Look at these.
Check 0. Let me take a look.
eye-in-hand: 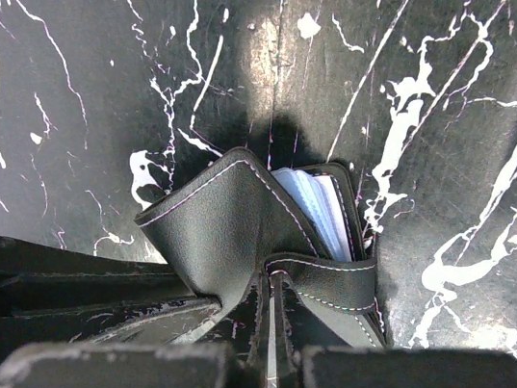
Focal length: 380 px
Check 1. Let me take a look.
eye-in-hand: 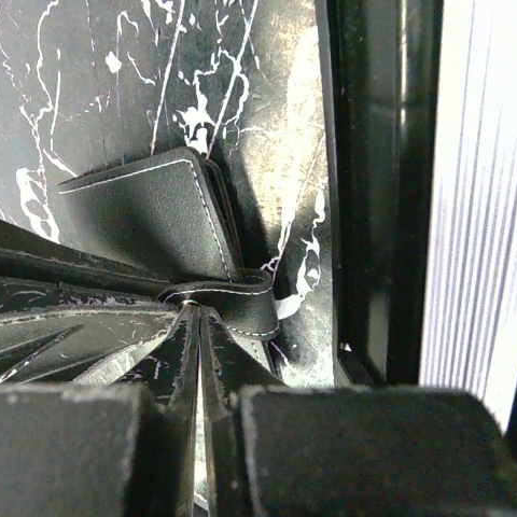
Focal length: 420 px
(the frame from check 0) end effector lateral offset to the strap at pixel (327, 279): 2.1cm to the right.
